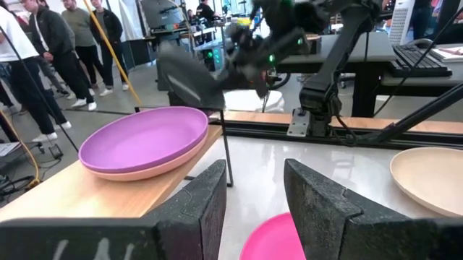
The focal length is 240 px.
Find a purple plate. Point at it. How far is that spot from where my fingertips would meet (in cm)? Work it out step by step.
Where the fingertips would meet: at (255, 173), depth ≈ 11.0 cm
Purple plate: at (148, 137), depth ≈ 40.1 cm
Ahead = object depth - fingertip depth = 40.1 - 11.0 = 29.1 cm
Right of the fingertips ≈ -15.5 cm
Down from the fingertips ≈ -1.0 cm
Straight-line distance = sqrt(ahead^2 + right^2 + down^2) = sqrt(29.1^2 + (-15.5)^2 + (-1.0)^2) = 33.0 cm
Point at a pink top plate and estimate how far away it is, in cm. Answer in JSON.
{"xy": [272, 244], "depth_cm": 35.6}
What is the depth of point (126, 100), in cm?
364.7
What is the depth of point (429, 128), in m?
0.587
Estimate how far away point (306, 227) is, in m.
0.080
